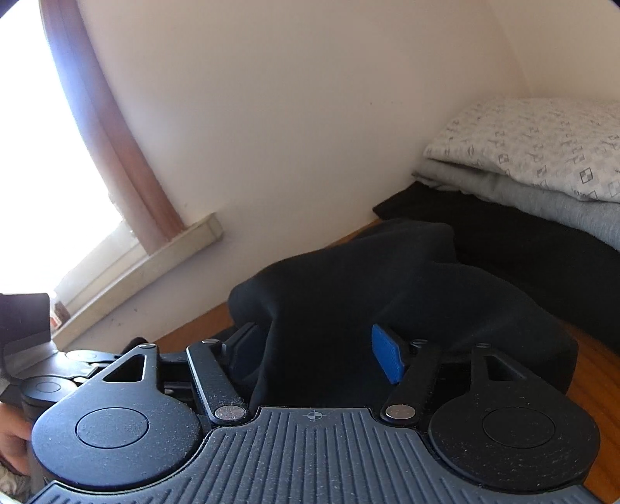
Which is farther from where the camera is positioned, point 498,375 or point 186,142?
point 186,142

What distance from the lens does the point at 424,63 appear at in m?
0.42

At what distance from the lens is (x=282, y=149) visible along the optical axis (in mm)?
439

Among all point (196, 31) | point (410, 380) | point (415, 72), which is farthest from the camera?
point (415, 72)

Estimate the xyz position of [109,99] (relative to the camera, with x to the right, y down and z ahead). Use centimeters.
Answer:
(-34.9, -27.3, 33.6)

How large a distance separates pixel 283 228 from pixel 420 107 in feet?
1.10

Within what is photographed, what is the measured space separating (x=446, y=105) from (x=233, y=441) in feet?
1.93

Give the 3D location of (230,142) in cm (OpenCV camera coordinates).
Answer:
(-13.8, -18.8, 42.0)

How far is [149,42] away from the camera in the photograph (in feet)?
1.07

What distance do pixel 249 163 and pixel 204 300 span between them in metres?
0.25

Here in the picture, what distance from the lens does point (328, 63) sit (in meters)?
0.40

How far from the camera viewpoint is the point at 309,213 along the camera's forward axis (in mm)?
480

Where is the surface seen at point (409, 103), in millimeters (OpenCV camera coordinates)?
(167, -283, 446)

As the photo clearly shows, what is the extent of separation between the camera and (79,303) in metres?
0.50

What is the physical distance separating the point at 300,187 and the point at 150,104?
0.30 m

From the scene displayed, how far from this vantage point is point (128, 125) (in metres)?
0.37

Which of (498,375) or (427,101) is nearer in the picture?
(498,375)

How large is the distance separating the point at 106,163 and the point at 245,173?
0.820 feet

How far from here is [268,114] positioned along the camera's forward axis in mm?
417

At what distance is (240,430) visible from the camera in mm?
50

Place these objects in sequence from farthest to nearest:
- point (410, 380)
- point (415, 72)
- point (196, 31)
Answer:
point (415, 72), point (196, 31), point (410, 380)

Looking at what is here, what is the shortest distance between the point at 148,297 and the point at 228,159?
0.28 m

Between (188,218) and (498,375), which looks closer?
(498,375)
